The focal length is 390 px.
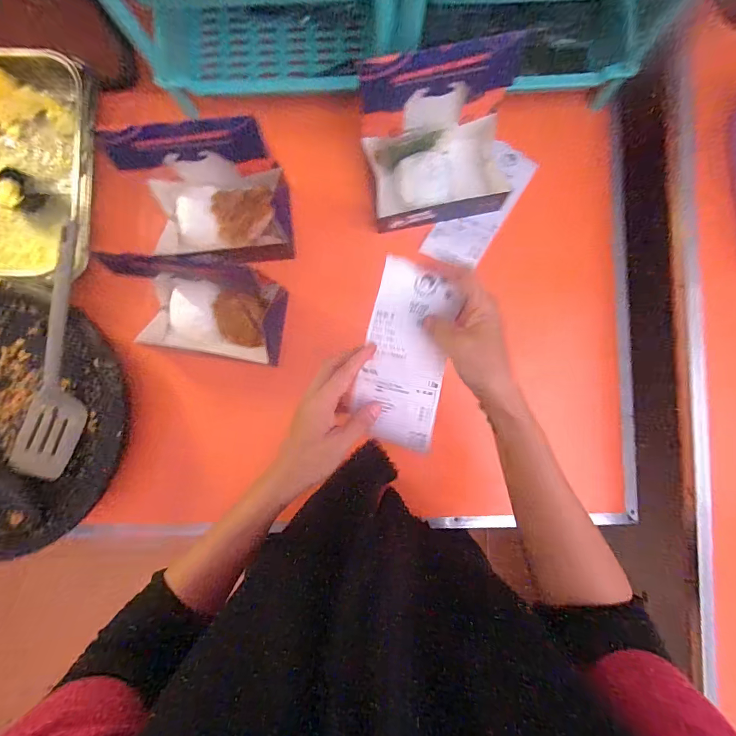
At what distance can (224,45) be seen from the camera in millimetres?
525

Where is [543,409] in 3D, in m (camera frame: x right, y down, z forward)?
(0.284, 0.067, 0.624)

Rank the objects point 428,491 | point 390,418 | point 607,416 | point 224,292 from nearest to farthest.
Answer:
point 390,418 → point 224,292 → point 607,416 → point 428,491

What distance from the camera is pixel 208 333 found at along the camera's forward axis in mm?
533

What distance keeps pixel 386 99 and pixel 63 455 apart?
0.589 meters

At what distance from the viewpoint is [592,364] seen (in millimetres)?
567

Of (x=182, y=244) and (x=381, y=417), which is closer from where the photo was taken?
(x=381, y=417)

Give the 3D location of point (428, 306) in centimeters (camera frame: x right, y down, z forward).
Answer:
(5.5, -5.6, 35.2)

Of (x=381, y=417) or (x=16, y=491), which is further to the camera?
(x=16, y=491)

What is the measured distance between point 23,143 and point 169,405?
42.8 centimetres

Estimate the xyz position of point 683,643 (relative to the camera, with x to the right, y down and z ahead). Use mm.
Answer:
(379, 331, 465)

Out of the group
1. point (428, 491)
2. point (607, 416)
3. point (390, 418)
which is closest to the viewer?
point (390, 418)

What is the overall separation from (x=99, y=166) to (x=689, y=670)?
969 mm

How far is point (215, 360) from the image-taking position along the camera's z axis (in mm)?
562

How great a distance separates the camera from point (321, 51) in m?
0.536

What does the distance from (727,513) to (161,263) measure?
846 millimetres

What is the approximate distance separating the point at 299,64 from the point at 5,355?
0.558 m

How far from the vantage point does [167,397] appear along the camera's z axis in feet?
1.761

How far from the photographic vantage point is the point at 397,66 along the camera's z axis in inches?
16.13

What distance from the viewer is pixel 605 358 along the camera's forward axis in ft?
1.816

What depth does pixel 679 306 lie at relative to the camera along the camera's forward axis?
46.2cm

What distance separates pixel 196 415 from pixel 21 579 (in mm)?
266

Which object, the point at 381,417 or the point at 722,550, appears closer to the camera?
the point at 381,417
